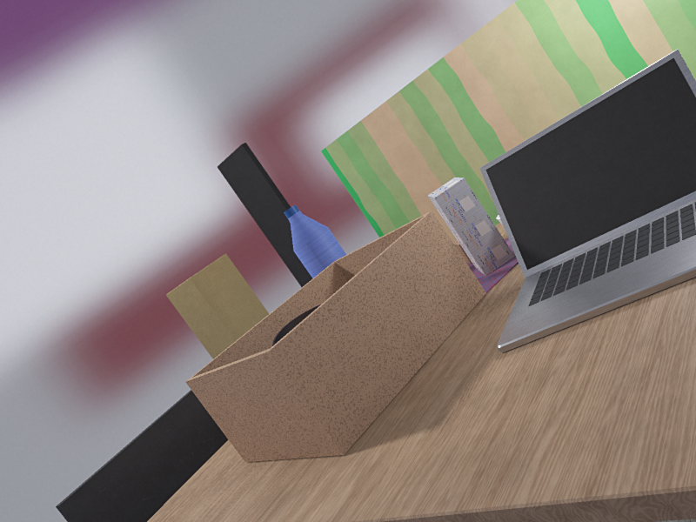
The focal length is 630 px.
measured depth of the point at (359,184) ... 177 cm
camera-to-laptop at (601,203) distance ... 92 cm
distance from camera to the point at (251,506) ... 87 cm
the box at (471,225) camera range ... 115 cm
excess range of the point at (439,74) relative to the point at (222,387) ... 54 cm
